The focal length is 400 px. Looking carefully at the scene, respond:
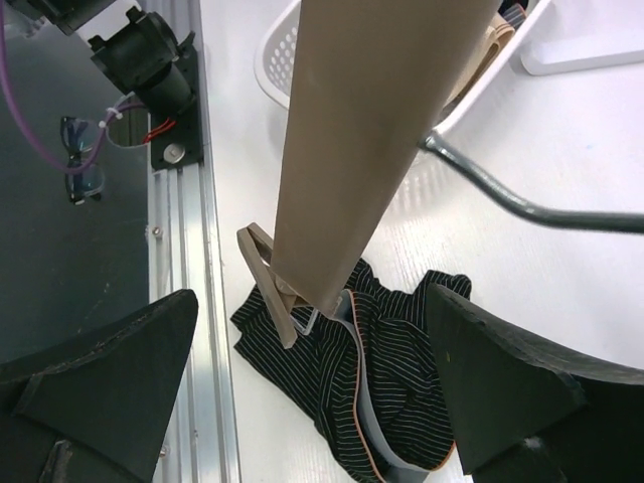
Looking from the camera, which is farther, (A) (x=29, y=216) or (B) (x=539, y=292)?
(A) (x=29, y=216)

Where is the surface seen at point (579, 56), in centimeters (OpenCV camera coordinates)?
(27.5, -20.3, 42.4)

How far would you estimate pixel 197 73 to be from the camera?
1.793 ft

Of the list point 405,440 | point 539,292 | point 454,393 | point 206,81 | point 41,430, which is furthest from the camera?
point 206,81

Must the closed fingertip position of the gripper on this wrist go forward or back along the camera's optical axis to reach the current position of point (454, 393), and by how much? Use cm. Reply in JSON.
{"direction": "back", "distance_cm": 3.1}

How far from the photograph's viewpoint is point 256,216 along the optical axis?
46.2 cm

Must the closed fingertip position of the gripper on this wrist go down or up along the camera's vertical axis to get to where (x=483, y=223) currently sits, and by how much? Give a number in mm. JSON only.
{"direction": "up", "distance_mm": 40}

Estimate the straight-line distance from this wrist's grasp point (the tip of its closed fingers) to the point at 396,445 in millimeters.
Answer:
249

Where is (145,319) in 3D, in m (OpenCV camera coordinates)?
(-0.049, 0.021, 0.109)

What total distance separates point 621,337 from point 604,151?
0.620 ft

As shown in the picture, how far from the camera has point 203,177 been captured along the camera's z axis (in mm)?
495

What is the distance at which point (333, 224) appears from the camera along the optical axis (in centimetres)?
11.0

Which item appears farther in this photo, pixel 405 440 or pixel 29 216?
pixel 29 216

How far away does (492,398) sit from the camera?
9.1 cm

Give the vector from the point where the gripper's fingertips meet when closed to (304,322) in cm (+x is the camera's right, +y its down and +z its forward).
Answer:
(-1.4, 5.7, 24.2)

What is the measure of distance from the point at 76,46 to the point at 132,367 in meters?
0.719

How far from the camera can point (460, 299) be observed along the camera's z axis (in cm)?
12.7

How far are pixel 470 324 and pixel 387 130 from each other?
5.9 centimetres

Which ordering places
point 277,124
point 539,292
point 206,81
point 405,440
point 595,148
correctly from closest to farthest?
point 405,440, point 539,292, point 595,148, point 277,124, point 206,81

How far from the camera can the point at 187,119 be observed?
518 millimetres

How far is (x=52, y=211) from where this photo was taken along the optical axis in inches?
20.52

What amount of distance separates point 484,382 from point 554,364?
23mm

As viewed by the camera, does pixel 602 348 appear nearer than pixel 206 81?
Yes

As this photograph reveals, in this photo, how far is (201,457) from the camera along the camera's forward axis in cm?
38.4

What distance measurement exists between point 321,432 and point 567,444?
32.7cm

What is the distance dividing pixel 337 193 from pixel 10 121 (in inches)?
28.11

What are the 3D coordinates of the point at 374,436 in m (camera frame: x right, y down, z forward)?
(0.040, 0.151, 0.311)
